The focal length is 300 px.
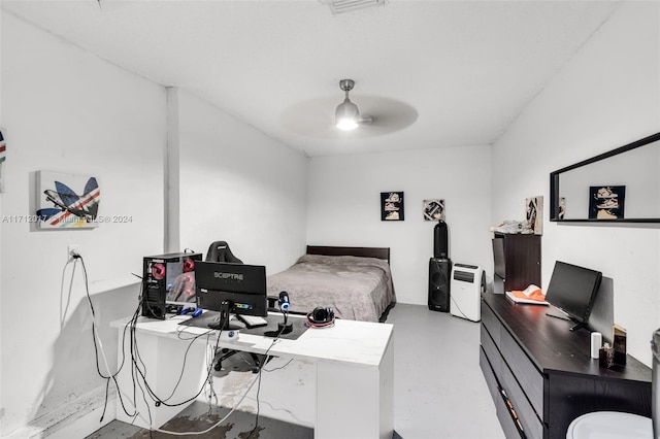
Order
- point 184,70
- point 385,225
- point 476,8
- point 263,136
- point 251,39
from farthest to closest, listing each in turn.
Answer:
1. point 385,225
2. point 263,136
3. point 184,70
4. point 251,39
5. point 476,8

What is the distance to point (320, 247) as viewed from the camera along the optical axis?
541 centimetres

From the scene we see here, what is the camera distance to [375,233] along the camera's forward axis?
17.1ft

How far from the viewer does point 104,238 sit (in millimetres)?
2189

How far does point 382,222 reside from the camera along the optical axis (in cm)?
517

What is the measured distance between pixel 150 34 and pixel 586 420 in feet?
10.1

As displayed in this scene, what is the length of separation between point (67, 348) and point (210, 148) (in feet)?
6.64

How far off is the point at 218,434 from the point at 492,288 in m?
3.99

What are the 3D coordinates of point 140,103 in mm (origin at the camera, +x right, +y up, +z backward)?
(-1584, 971, -2492)

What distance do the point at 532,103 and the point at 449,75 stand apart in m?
1.10

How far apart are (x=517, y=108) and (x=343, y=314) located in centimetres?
289

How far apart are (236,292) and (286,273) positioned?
2.43 m

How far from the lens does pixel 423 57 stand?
86.3 inches

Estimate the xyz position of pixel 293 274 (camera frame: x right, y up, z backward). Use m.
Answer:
(-0.52, -0.78, -4.20)

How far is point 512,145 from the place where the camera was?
141 inches

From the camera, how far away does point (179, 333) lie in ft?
5.96

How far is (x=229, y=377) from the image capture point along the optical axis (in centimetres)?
263

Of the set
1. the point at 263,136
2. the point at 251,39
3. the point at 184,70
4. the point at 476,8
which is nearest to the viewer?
the point at 476,8

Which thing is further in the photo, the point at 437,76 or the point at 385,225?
the point at 385,225

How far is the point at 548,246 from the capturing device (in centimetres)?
248

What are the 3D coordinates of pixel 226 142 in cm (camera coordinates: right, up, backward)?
(-117, 86, -335)

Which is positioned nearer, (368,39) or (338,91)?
(368,39)
